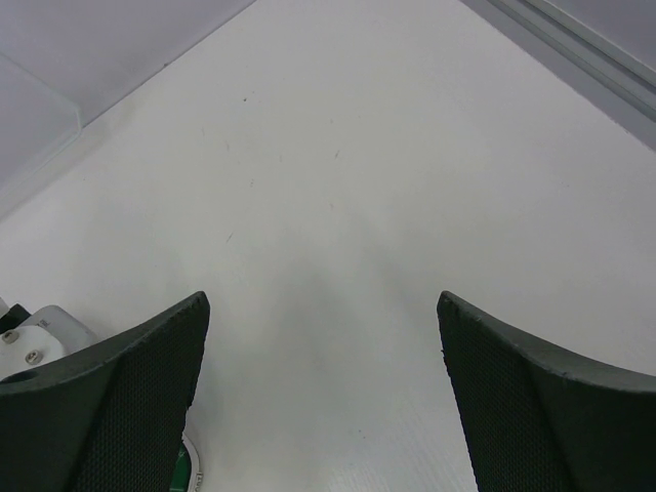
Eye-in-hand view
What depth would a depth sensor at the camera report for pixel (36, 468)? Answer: It's roughly 2.5 inches from the lens.
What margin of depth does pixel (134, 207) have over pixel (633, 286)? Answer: by 8.2 inches
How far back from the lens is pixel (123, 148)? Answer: I'd say 20.7 inches.
